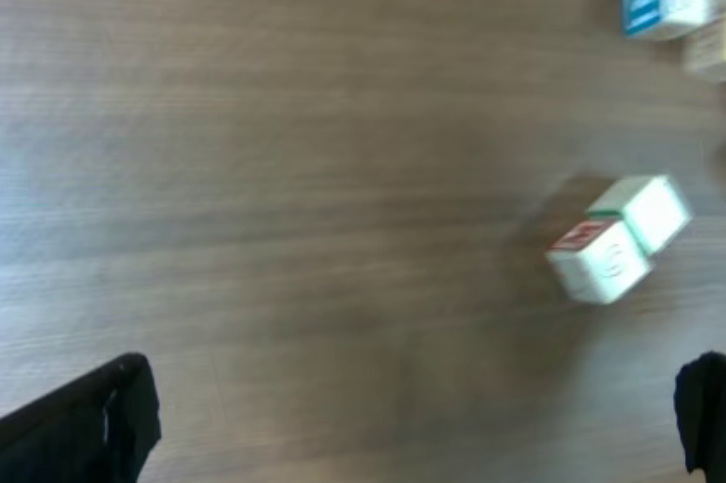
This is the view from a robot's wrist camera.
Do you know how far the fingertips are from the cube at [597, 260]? 7.2 in
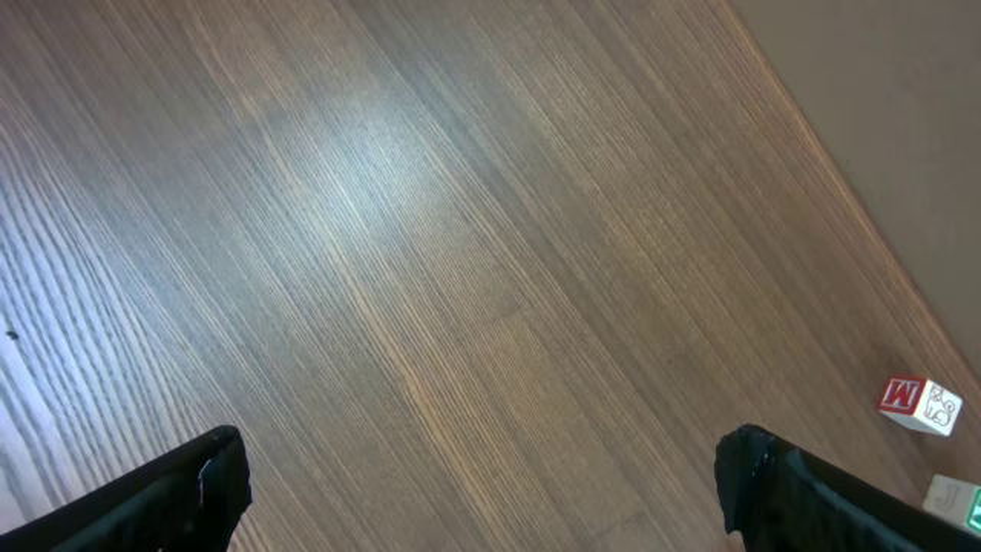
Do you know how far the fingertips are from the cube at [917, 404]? 15.6 in
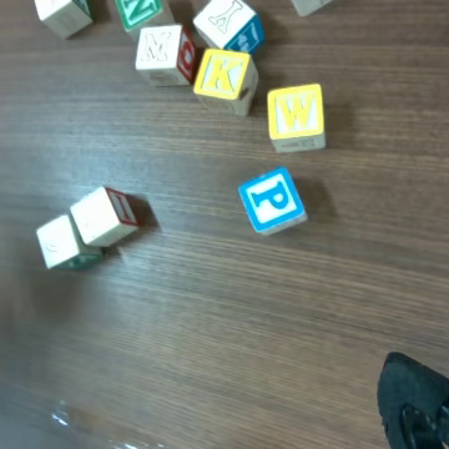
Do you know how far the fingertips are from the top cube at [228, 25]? 8.8 in
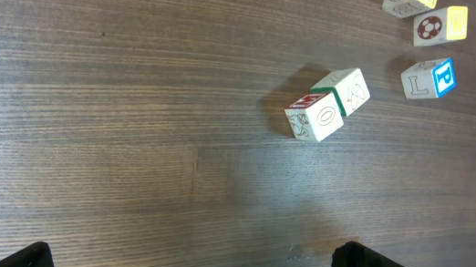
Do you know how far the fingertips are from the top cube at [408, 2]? 11.9 in
